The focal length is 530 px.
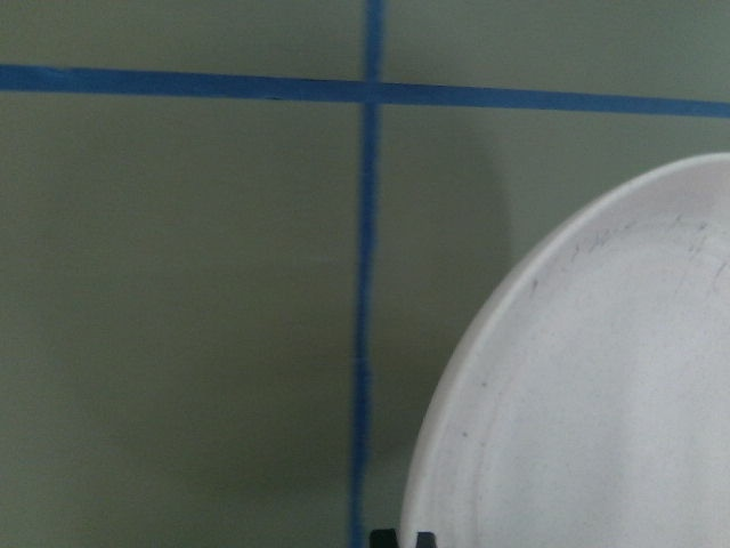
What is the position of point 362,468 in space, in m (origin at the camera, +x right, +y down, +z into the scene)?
(-0.002, 0.092, 0.254)

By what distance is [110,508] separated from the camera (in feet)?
0.72

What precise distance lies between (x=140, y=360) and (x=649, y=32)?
0.976 feet

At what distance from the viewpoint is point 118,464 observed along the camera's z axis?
0.713 ft

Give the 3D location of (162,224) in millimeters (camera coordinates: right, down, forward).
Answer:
(-81, -21, 212)

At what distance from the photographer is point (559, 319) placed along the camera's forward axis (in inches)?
7.15

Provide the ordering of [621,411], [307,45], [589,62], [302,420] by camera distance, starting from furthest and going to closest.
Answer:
[589,62] > [302,420] > [307,45] > [621,411]

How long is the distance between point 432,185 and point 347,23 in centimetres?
7.9

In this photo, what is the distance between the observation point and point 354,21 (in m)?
0.23

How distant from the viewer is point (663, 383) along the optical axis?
0.667ft

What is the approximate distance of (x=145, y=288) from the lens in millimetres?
213

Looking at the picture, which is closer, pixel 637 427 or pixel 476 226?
pixel 637 427

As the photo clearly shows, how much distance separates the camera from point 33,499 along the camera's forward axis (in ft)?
0.68

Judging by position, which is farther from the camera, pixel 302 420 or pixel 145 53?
pixel 302 420

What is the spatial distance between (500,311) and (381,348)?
0.365ft

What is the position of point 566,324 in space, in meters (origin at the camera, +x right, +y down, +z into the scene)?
(0.069, 0.016, 0.183)

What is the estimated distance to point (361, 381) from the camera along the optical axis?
248 millimetres

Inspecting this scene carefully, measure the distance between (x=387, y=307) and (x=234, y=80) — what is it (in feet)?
0.39

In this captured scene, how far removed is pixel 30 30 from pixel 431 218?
0.17 m

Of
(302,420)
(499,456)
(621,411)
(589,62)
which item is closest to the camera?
(499,456)

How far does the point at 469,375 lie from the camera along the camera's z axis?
0.472ft

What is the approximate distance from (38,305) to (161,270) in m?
0.05

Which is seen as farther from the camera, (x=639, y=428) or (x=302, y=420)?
(x=302, y=420)
